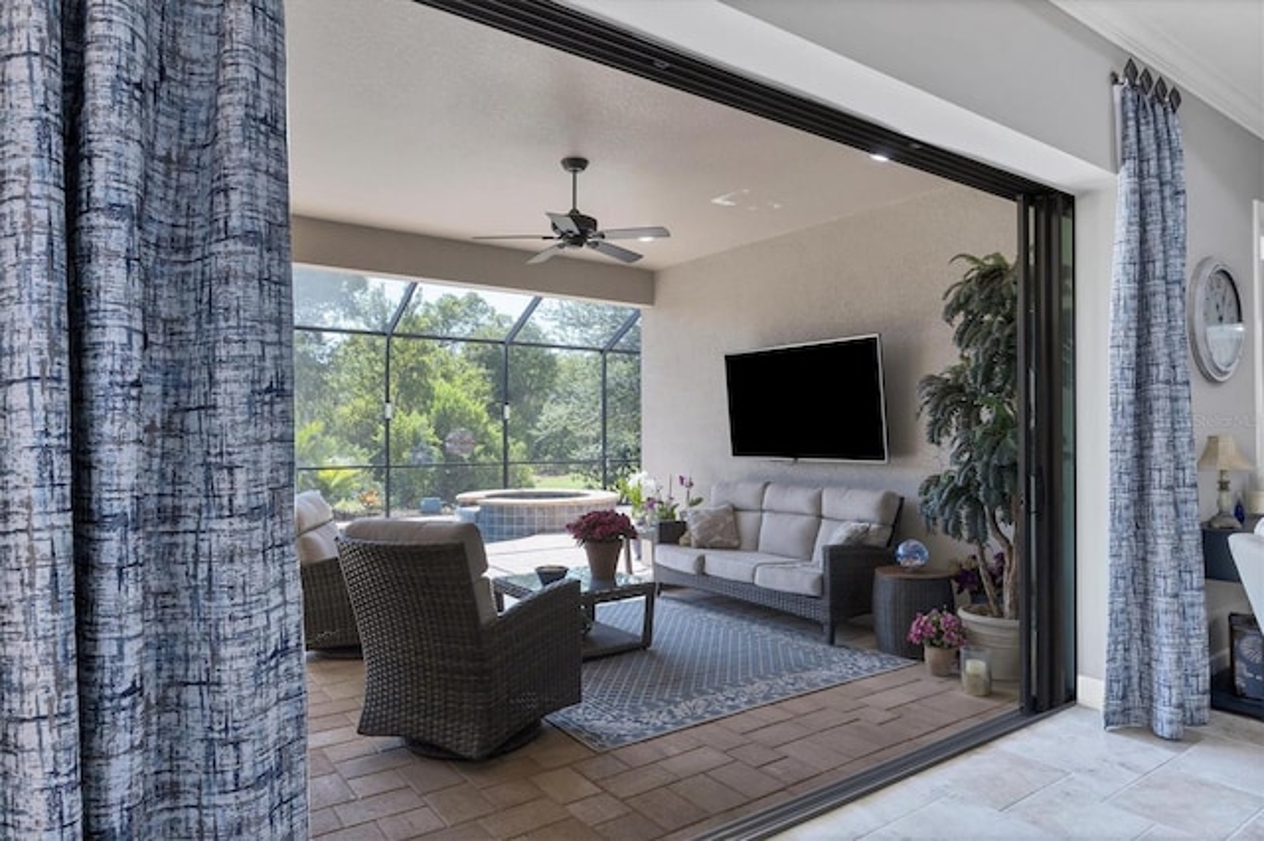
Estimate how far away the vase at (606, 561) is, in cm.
465.6
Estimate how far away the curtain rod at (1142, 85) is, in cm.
325.0
